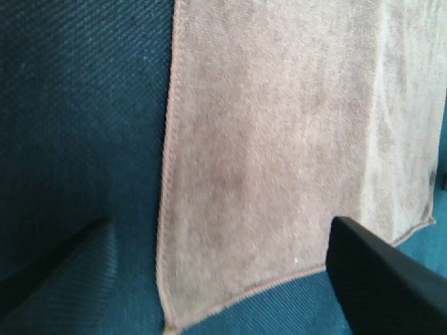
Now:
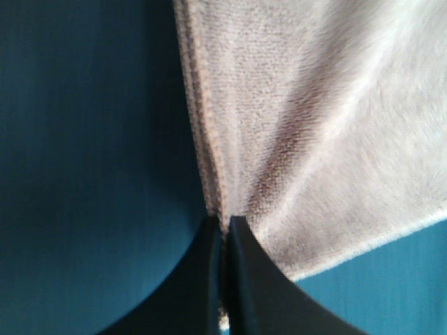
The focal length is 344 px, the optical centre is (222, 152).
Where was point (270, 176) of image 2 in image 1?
out of view
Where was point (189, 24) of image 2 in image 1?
out of view
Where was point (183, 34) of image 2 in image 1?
out of view
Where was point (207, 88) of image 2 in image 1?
out of view
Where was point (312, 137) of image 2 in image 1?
out of view
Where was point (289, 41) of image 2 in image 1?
out of view
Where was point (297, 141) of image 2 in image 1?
out of view
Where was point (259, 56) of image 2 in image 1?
out of view
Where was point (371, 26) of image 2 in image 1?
out of view
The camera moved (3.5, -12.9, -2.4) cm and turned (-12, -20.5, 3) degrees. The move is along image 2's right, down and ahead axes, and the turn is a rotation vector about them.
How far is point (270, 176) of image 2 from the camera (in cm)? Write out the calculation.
Same point in image 1: out of view, so can't triangulate
Depth ≈ 13.8 cm
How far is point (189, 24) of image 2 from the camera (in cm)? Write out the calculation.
Same point in image 1: out of view, so can't triangulate
Depth ≈ 11.5 cm
